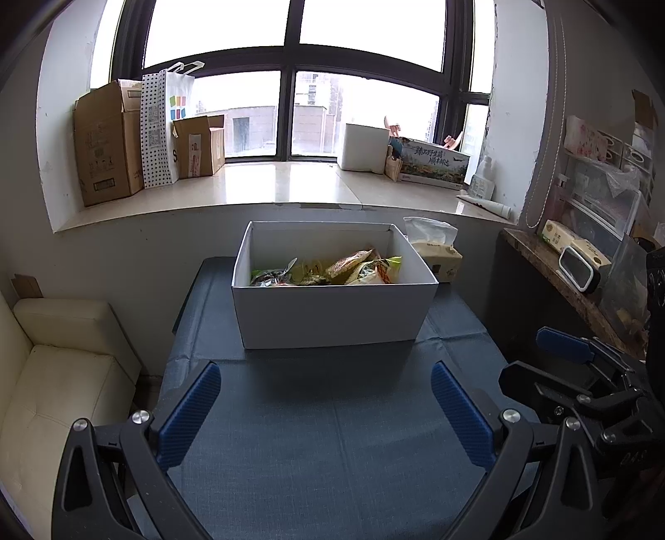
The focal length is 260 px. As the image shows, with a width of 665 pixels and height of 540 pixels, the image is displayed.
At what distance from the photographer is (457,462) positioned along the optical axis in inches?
9.59

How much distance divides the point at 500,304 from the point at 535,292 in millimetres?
243

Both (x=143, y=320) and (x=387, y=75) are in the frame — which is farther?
(x=387, y=75)

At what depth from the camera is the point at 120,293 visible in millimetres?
577

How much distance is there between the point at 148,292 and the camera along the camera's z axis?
0.596 meters

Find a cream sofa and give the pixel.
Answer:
(62, 374)

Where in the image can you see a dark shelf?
(562, 282)

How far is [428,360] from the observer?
383 millimetres

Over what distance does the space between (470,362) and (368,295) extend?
0.229 metres

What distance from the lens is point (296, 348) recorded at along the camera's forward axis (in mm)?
384

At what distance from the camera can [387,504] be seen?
0.206m

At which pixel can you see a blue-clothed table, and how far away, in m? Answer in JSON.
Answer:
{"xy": [324, 436], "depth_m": 0.277}

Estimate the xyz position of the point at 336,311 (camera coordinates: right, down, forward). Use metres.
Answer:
(0.012, 0.032, 0.345)

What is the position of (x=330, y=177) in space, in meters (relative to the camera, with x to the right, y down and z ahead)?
(0.006, -0.348, 0.753)

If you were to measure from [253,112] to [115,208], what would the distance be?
2.170 ft

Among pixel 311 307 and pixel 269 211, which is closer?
pixel 311 307

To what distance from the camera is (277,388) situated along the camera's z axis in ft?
1.073

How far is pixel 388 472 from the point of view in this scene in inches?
9.47

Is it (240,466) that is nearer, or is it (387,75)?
(240,466)

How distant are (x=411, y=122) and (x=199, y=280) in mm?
1087

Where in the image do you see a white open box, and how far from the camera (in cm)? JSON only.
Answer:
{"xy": [333, 316], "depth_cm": 35.1}
